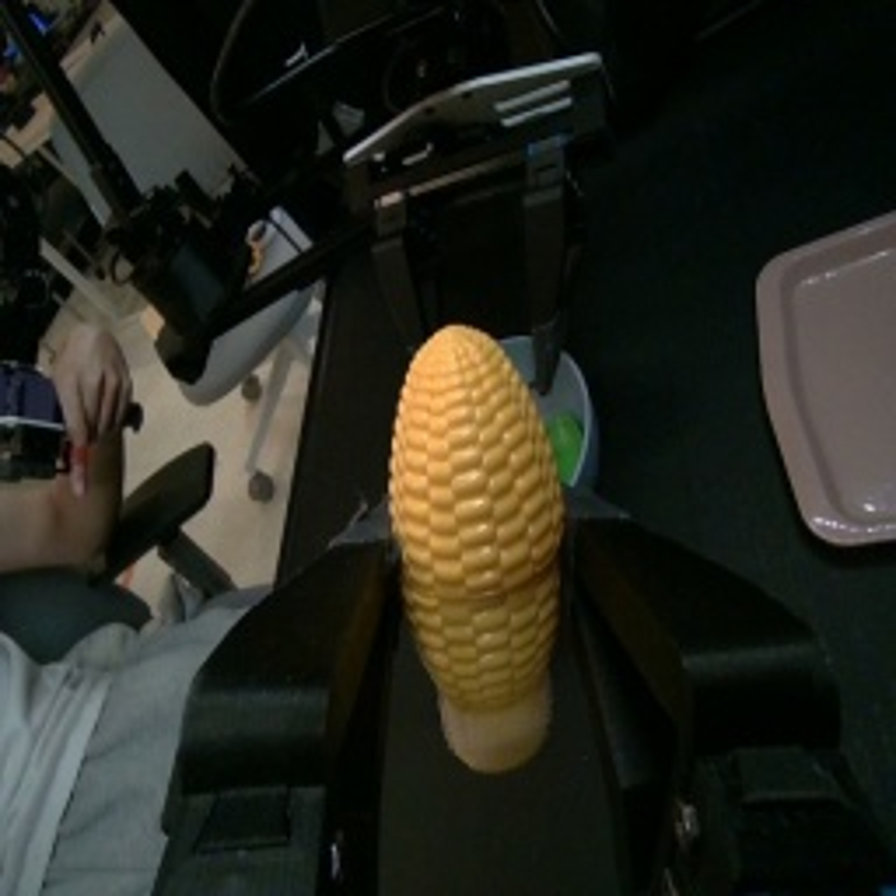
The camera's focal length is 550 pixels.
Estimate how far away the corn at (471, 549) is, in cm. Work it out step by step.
Real size ≈ 3.3 cm
Opposite edges: (404, 549), (561, 549)
Apparent size = 561 - 404 = 157 px
Distance = focal length × real size / apparent size = 550 × 3.3 / 157 = 11.6 cm
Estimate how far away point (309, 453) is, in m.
0.544
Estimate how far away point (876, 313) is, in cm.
31.1
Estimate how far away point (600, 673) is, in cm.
11.3
